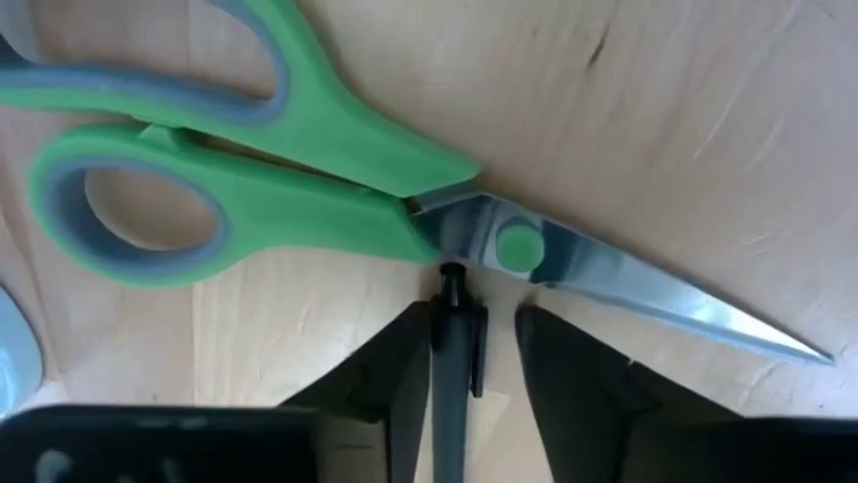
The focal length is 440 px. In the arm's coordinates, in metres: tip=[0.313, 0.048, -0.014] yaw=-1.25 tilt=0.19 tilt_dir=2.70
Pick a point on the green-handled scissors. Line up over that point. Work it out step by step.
Green-handled scissors: at (278, 205)
Where the gripper would land: (473, 321)
Gap right in the image ≈ -0.041 m
Gap up in the image ≈ 0.034 m
Image right, in the arm's axes = (cos(yaw), sin(yaw)) = (cos(-1.25), sin(-1.25)) = (0.315, -0.949)
Image up, in the arm's axes = (-sin(yaw), cos(yaw)) = (0.949, 0.315)
Move = gap right × image right + gap up × image up = -0.041 × (0.315, -0.949) + 0.034 × (0.949, 0.315) = (0.019, 0.050) m
Target = tip + move = (0.313, 0.048) + (0.019, 0.050) = (0.332, 0.098) m
Length of the move = √(0.019² + 0.050²) = 0.053 m
Lined up before moving (within 0.02 m)? 0.053 ≥ 0.02, so no
